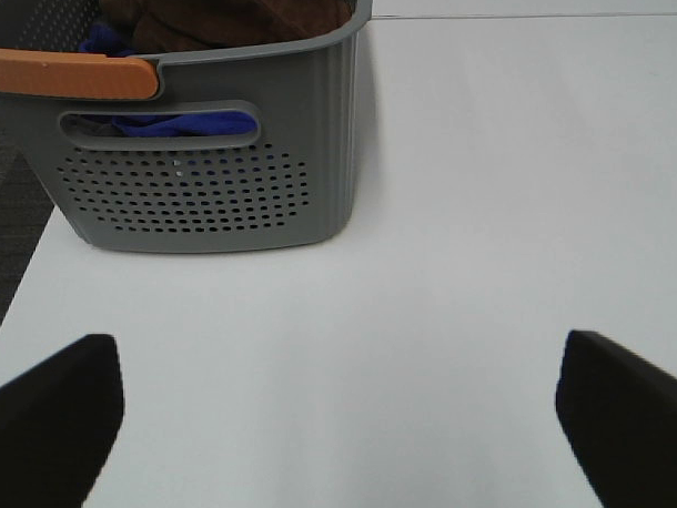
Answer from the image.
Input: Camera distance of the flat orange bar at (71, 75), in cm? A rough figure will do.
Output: 29 cm.
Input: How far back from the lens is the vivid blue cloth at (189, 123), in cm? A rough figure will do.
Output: 36 cm.
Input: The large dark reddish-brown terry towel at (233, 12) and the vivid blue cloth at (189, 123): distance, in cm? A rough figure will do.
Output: 16 cm.
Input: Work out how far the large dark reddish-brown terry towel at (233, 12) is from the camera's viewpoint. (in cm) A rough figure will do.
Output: 46 cm.
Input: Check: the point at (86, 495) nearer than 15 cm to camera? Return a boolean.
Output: True
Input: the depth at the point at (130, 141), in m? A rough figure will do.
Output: 0.34 m.
